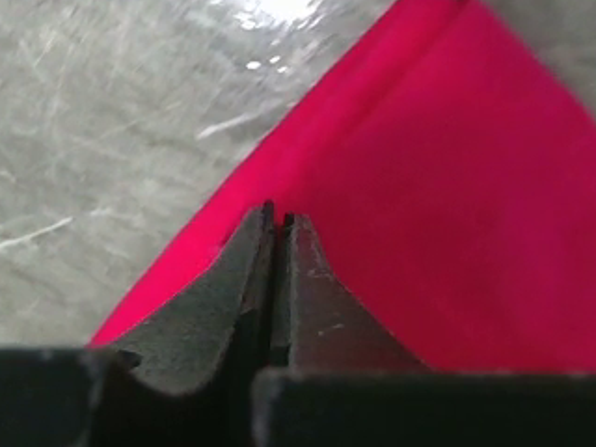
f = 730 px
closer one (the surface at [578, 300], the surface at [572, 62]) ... The surface at [572, 62].
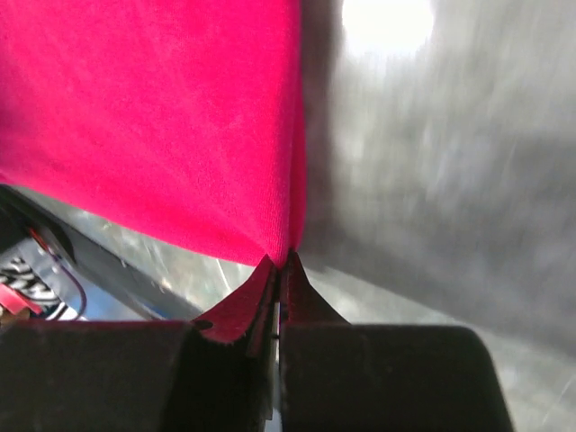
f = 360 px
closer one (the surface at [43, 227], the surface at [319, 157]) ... The surface at [319, 157].
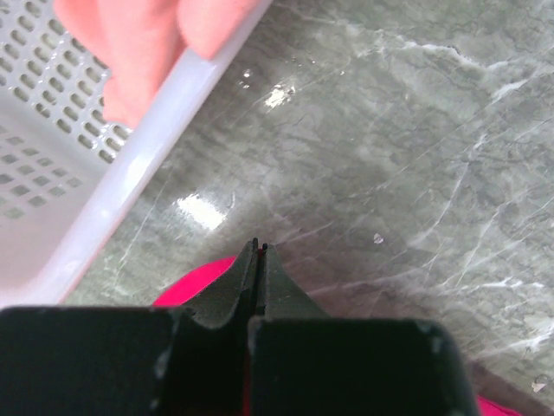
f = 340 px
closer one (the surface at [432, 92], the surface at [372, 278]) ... The surface at [432, 92].
